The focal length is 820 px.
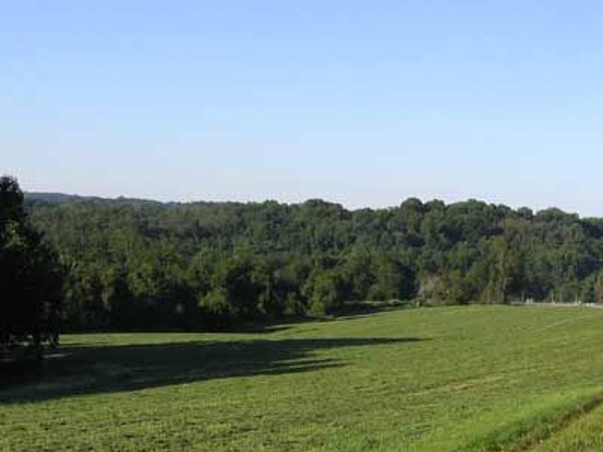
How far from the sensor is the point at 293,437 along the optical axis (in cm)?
2049

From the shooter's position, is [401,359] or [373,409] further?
[401,359]

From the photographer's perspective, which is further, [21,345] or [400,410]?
[21,345]

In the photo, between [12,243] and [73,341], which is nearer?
[12,243]

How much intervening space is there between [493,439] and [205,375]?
32.0 meters

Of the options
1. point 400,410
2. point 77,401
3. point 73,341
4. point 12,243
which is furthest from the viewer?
point 73,341

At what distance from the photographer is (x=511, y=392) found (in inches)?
1204

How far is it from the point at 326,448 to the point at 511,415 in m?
4.06

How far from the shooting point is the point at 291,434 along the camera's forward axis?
21.1m

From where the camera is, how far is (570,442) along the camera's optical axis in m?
11.5

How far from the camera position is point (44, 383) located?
42.5 metres

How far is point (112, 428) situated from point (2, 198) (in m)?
28.9

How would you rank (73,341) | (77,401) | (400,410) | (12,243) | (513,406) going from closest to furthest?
(513,406)
(400,410)
(77,401)
(12,243)
(73,341)

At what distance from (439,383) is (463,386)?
5.89 ft

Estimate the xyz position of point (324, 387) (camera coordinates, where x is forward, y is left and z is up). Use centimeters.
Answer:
(3521, -104, -705)

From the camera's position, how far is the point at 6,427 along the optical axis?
25693 millimetres

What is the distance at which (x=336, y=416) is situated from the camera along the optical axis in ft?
82.1

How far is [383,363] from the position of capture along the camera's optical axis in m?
47.8

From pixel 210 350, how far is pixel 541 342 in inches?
997

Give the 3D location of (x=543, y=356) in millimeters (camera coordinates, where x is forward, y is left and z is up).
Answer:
(50777, -15476, -8340)

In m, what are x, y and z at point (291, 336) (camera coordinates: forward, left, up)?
(75.11, 0.82, -10.24)

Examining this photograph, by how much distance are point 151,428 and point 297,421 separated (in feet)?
13.9

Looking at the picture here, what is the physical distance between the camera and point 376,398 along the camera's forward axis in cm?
3058
